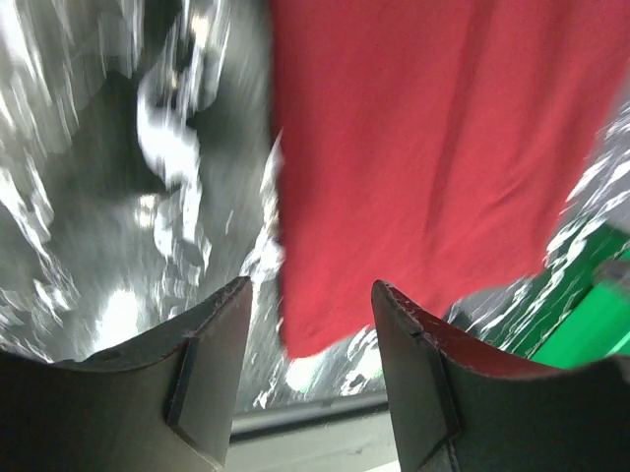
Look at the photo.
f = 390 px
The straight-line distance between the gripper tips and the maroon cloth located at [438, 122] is 11 cm.
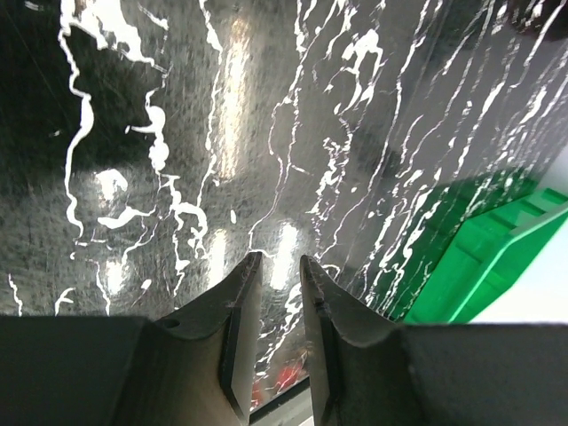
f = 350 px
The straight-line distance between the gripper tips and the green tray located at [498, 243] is 39 cm.
